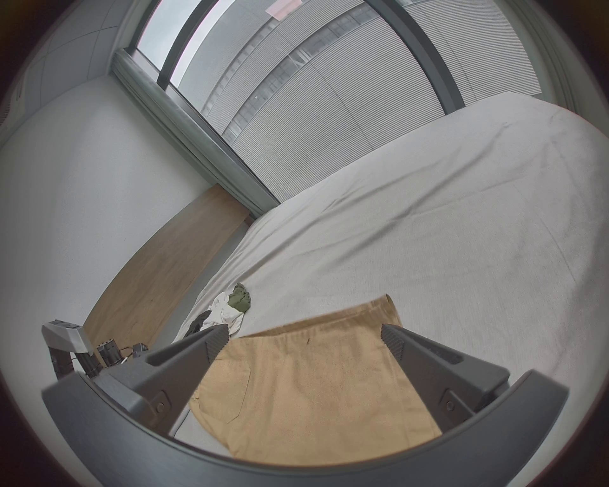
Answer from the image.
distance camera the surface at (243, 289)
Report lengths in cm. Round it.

From the lens, the surface at (243, 289) is about 55cm away.

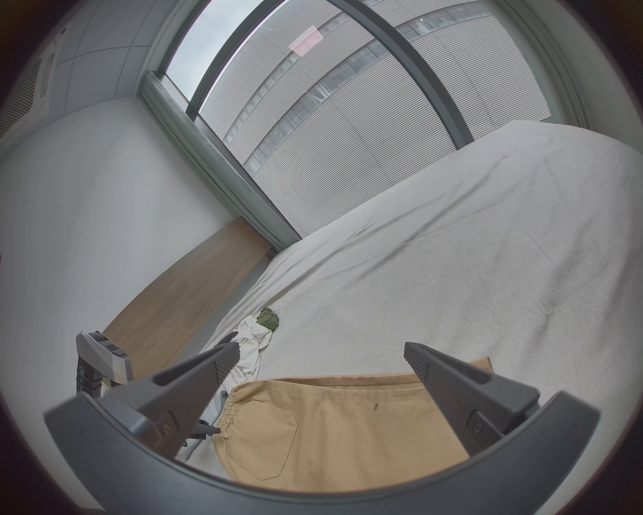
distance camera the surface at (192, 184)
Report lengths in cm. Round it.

From the lens, the surface at (192, 184) is about 119cm away.

